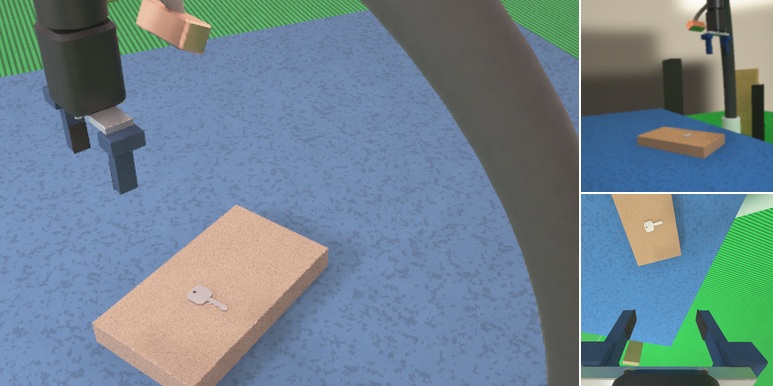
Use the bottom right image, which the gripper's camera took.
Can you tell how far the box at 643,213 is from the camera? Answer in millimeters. 266 millimeters
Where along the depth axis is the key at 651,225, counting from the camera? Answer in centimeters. 27.9 centimeters
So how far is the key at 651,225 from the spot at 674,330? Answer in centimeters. 47.3 centimeters
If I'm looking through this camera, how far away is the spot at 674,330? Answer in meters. 0.535 meters
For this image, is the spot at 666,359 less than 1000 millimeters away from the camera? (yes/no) No
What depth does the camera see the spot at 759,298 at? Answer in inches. 62.4 inches
